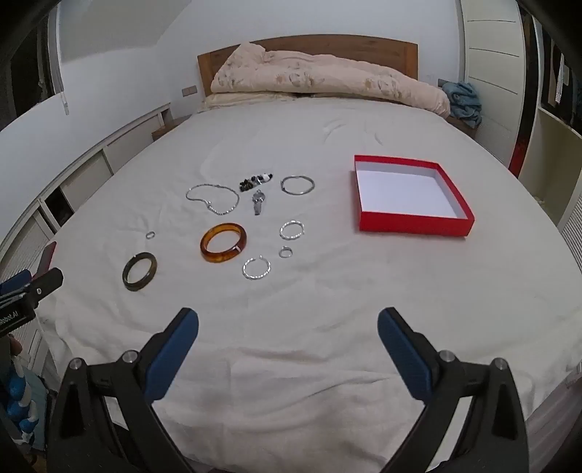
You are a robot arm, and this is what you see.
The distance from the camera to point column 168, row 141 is 92.6 cm.
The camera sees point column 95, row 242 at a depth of 41.1 cm.
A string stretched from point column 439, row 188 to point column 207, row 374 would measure 53.2 cm.
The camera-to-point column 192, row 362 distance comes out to 21.7 cm.
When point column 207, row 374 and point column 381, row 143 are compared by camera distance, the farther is point column 381, row 143.
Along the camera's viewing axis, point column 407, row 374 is 6.9 cm out.
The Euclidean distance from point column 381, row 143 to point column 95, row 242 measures 85.4 cm.
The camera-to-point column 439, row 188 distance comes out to 39.3 cm.
